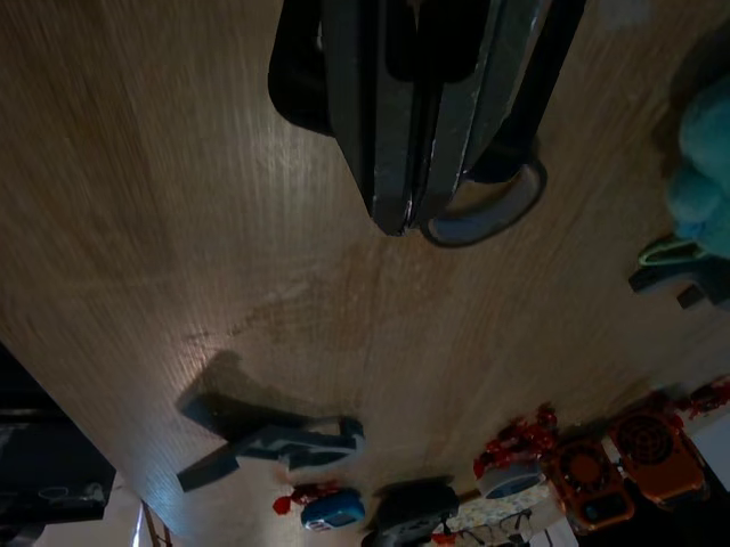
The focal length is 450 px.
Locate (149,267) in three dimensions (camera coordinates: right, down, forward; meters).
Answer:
(-0.085, -0.005, 0.174)

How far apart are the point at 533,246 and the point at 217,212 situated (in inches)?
5.77

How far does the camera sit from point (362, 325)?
9.38 inches

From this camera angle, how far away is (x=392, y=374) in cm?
28.8

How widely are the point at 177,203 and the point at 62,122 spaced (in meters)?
0.04

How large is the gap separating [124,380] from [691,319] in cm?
37.8

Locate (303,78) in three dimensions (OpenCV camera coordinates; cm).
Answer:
(-1.1, -3.6, 7.9)

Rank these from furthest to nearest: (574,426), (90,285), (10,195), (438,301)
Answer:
(574,426)
(438,301)
(90,285)
(10,195)

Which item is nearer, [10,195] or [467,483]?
[10,195]

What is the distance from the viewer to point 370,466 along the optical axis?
415 mm

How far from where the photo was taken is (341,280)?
0.21 metres

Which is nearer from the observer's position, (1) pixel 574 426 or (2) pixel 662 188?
(2) pixel 662 188

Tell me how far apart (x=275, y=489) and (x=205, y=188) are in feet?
1.10

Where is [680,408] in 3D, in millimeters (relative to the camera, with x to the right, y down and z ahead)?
(329, 137, 471)

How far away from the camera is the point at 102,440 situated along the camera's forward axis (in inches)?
10.59

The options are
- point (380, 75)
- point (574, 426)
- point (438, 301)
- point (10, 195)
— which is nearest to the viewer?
point (380, 75)

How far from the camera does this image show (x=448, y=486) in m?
0.52

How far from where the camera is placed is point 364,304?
226mm

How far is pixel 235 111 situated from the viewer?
135 mm

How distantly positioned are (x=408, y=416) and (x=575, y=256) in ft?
0.59

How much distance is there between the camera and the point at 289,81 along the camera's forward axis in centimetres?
8.0

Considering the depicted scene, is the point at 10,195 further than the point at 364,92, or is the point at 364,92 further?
the point at 10,195

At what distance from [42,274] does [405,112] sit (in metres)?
0.16
